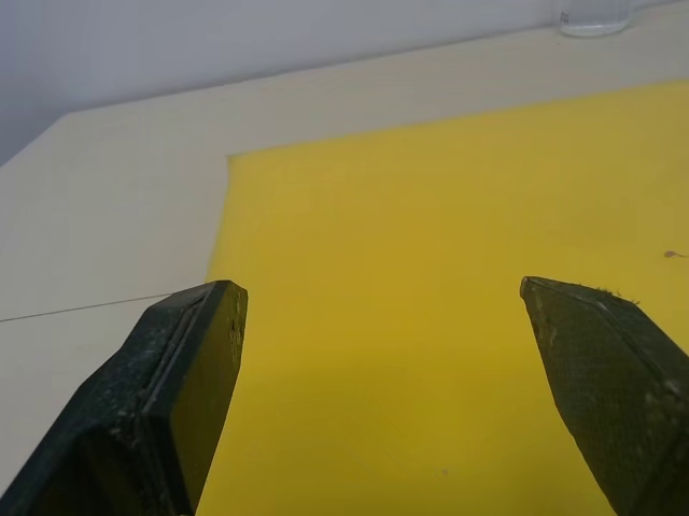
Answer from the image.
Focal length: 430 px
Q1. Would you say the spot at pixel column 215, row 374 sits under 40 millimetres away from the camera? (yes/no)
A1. No.

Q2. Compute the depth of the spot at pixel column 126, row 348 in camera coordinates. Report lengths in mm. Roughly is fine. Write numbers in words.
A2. Sixty-four millimetres.

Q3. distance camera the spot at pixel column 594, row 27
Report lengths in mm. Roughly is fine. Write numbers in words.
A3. Four hundred fifty-nine millimetres.

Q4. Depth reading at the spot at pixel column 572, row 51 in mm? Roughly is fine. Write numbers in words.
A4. Four hundred thirty-five millimetres.

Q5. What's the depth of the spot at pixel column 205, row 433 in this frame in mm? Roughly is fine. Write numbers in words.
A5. Sixty-eight millimetres.

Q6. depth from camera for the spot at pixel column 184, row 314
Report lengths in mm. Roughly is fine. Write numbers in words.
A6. Seventy-three millimetres.

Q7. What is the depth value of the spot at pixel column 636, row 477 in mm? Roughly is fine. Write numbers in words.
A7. Sixty-two millimetres.

